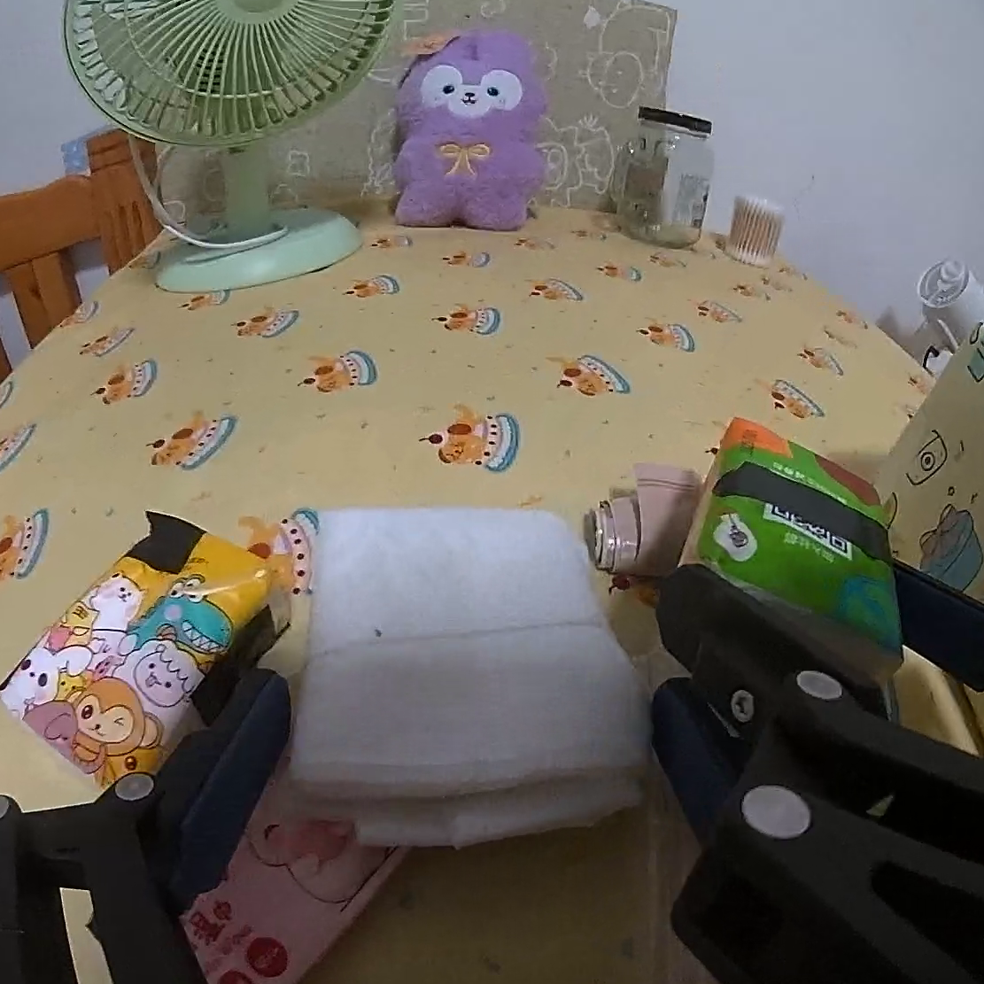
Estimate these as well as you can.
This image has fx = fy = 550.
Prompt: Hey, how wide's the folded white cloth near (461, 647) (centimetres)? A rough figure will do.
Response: About 7 centimeters.

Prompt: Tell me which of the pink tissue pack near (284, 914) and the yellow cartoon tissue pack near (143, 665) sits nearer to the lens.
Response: The pink tissue pack.

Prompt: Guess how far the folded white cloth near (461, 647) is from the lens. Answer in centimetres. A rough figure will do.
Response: About 11 centimeters.

